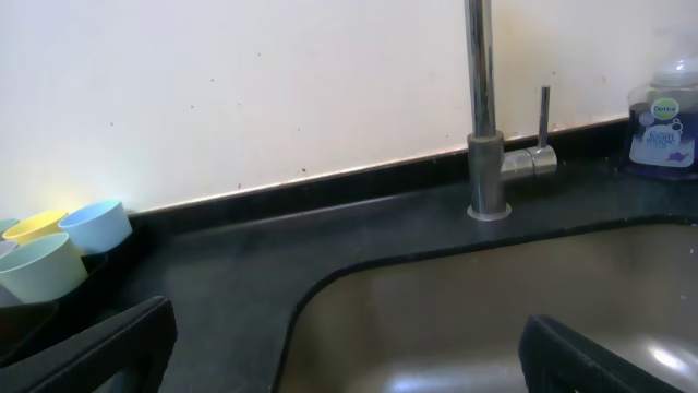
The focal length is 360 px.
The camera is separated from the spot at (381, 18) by 41.5 cm.
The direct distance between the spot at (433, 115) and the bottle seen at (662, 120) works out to 24.4 cm.
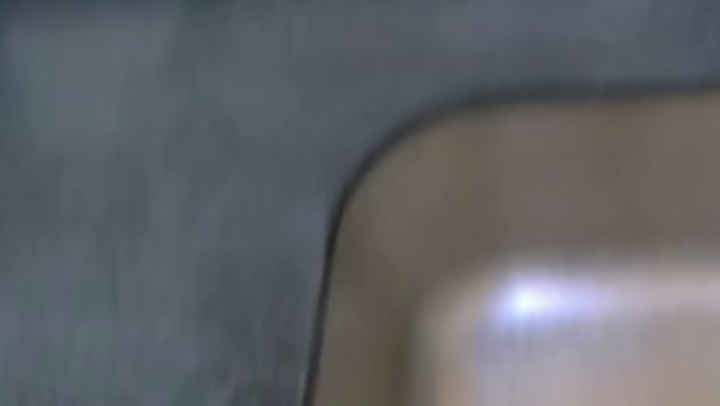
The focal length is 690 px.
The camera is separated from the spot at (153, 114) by 35.4 cm.
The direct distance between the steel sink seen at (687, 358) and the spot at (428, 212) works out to 19.2 cm.
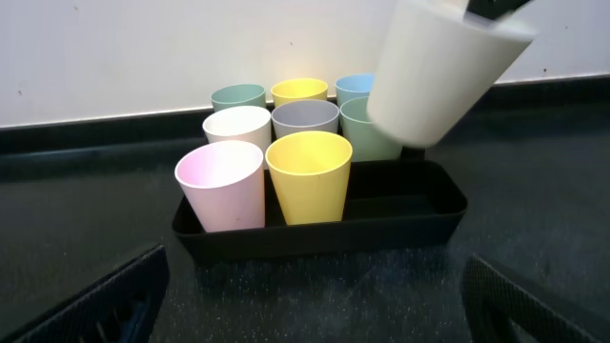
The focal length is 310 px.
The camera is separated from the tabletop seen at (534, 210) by 31.0 cm.
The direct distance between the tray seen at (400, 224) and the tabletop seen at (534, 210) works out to 16.3 cm.
